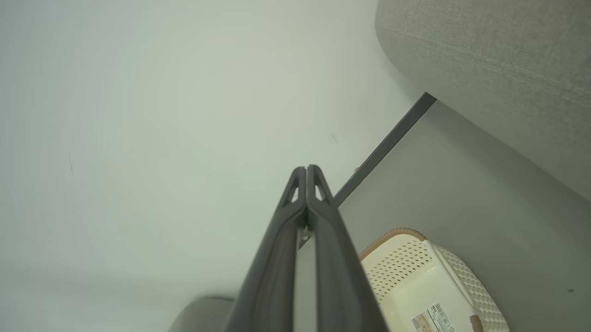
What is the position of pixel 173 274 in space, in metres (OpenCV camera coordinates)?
(-0.559, 0.502, 1.031)

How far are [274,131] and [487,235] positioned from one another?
496 mm

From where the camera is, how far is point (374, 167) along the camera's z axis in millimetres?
705

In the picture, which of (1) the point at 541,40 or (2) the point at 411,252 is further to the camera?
(2) the point at 411,252

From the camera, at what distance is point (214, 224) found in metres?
0.830

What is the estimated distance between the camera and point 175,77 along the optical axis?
485 mm

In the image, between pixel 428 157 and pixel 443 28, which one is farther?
pixel 428 157

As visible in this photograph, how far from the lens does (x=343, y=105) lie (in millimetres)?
569

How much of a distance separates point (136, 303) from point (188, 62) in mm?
1386

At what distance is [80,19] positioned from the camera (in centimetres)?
39.2

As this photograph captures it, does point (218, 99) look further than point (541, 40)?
Yes

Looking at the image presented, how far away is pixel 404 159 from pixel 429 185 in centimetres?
11.1

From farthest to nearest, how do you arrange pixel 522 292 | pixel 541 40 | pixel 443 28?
pixel 522 292 > pixel 443 28 > pixel 541 40

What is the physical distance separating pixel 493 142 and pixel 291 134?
1.430ft

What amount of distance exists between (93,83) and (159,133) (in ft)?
0.543

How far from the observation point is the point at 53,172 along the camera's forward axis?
0.597 m

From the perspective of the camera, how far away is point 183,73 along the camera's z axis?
482 mm

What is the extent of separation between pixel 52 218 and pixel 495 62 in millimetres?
1130

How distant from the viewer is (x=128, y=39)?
0.426m

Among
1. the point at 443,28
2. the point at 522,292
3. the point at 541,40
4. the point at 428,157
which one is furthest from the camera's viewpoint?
the point at 428,157

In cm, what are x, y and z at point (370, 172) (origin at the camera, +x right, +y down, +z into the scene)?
(23.4, 2.3, 71.9)

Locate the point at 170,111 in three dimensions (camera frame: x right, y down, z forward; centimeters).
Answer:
(-29.7, -12.8, 53.5)

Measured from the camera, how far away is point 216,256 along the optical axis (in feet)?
3.166
